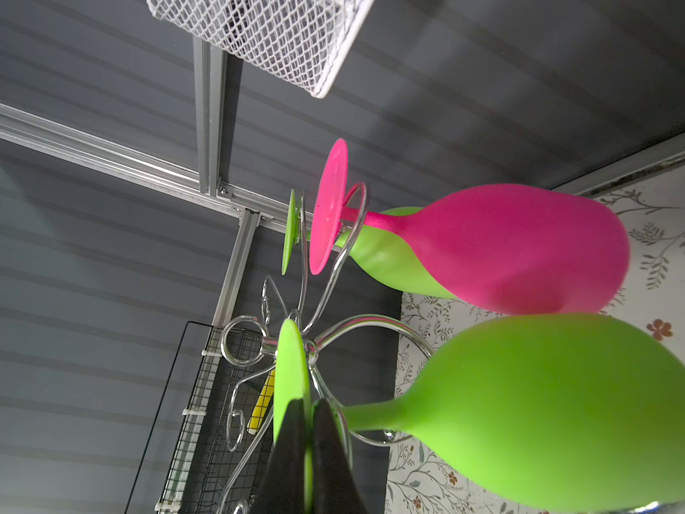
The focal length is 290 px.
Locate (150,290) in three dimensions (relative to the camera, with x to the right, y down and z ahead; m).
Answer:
(-0.354, 0.057, 0.492)

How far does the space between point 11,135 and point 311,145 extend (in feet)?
1.772

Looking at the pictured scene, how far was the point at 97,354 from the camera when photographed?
17.30 inches

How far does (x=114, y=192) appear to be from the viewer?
0.501m

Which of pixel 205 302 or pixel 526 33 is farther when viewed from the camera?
pixel 205 302

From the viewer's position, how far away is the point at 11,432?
376mm

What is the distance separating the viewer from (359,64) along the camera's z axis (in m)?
0.300

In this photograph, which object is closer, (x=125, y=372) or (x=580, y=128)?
(x=580, y=128)

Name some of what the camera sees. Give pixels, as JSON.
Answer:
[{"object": "pink glass", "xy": [514, 249]}]

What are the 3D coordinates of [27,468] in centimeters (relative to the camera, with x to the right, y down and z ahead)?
(-46.1, 29.2, 37.6)

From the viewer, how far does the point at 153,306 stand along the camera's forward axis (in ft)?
1.604

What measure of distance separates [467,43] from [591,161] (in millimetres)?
238

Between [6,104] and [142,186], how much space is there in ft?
0.767

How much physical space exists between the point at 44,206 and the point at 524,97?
28.66 inches

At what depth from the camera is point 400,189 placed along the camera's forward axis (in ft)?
1.630

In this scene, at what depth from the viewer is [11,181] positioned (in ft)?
1.428

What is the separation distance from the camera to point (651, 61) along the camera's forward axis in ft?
0.910

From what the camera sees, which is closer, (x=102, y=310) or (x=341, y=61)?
(x=341, y=61)
